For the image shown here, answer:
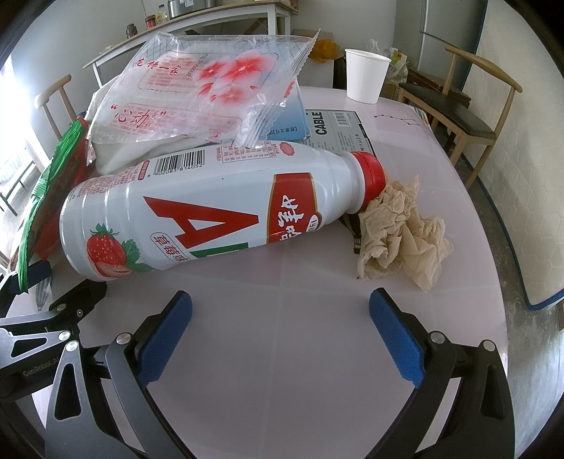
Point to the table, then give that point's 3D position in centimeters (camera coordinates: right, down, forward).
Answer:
(282, 353), at (0.1, 5.9, 9.5)

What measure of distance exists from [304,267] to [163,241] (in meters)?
0.078

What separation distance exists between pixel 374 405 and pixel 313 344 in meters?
0.049

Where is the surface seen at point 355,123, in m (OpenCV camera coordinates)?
(0.068, -0.099, 0.171)

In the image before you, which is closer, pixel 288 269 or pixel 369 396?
pixel 369 396

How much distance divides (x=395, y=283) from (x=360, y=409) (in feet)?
0.250

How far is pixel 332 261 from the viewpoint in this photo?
0.413ft

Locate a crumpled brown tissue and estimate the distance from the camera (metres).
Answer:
[398,233], 0.106 metres

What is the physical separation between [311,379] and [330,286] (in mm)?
52

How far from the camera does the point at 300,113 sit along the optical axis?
0.119 m

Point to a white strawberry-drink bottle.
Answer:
(212, 208)

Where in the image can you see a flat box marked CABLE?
(335,127)

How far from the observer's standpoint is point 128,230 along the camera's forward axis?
84 mm

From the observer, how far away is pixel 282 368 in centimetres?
9.1

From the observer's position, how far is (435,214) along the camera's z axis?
0.146 meters

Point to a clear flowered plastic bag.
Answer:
[197, 92]

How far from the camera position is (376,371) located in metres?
0.086

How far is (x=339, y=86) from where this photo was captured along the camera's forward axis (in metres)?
1.396

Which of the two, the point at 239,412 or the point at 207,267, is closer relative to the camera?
the point at 239,412

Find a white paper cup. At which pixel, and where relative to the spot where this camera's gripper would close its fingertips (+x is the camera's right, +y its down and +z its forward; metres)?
(365, 76), offset (0.124, -0.266, 0.110)

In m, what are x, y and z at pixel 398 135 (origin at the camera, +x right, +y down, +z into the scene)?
(0.147, -0.120, 0.220)

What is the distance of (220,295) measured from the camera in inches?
4.47
